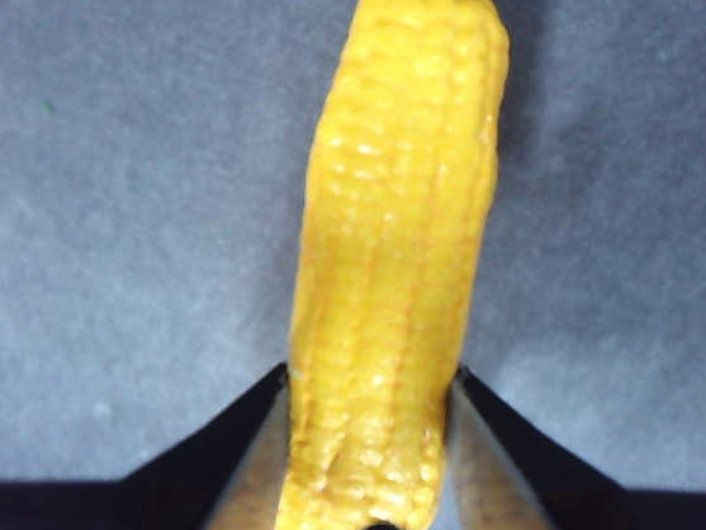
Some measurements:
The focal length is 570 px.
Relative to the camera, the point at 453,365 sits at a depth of 0.118 m.
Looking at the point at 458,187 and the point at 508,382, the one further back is the point at 508,382.
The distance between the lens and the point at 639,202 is 0.135 m.
